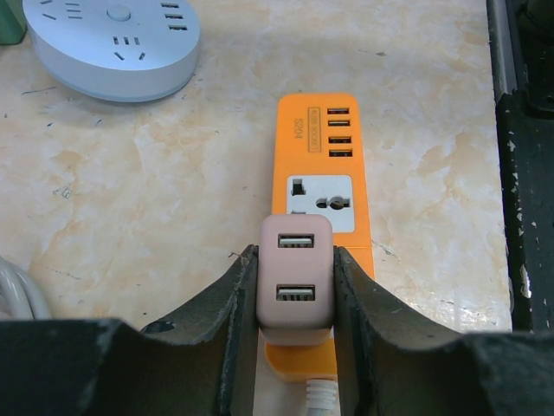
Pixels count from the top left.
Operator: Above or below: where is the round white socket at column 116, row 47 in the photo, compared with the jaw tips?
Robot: The round white socket at column 116, row 47 appears above the jaw tips in the photo.
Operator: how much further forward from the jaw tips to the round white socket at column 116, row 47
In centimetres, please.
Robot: About 14.8 cm along the axis.
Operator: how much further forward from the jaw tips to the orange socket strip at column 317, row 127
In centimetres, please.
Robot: About 9.2 cm along the axis.
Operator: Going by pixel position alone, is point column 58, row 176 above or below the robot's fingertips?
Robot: Point column 58, row 176 appears above the robot's fingertips in the image.
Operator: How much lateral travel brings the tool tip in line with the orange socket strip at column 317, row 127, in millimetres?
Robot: Just about 11 mm right.
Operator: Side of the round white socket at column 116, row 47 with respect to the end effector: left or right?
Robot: Left for the round white socket at column 116, row 47.
